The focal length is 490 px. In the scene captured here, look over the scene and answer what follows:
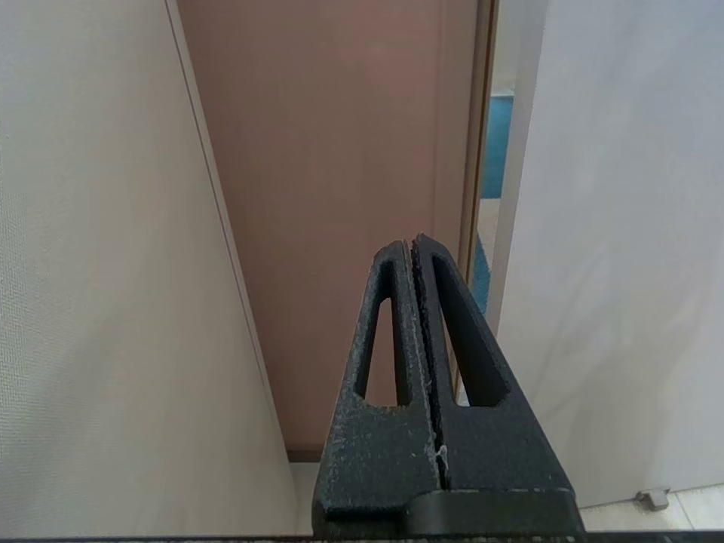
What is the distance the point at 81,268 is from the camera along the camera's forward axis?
0.267 metres

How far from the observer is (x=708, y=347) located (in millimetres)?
610

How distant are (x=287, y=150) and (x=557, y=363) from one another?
427 millimetres

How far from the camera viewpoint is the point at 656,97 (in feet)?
1.396

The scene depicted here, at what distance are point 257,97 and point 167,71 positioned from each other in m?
0.161

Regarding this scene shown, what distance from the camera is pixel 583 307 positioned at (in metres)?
0.563

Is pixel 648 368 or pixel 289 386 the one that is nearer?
pixel 648 368

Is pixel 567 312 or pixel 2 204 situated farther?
pixel 567 312

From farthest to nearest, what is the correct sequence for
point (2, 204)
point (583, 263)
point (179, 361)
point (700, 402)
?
point (700, 402)
point (583, 263)
point (179, 361)
point (2, 204)

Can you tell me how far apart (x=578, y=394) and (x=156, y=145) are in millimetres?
587

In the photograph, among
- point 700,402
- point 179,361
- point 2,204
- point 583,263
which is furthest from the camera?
point 700,402

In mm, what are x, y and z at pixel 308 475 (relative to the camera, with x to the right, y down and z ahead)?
(-96, 371, 890)

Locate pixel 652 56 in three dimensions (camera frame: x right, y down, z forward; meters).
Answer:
(0.241, -0.178, 0.406)

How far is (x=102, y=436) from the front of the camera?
0.274 meters

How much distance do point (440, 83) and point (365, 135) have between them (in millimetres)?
104

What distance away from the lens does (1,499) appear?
0.205 metres

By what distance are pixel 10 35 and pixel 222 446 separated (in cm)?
37.4

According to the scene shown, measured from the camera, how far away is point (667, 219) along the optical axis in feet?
1.633

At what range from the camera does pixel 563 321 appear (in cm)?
57.4

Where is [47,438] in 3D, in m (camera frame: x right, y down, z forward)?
(-0.148, 0.079, 0.231)

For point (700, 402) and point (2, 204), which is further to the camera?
point (700, 402)

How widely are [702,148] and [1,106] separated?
0.532 meters

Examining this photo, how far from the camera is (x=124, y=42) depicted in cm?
33.0
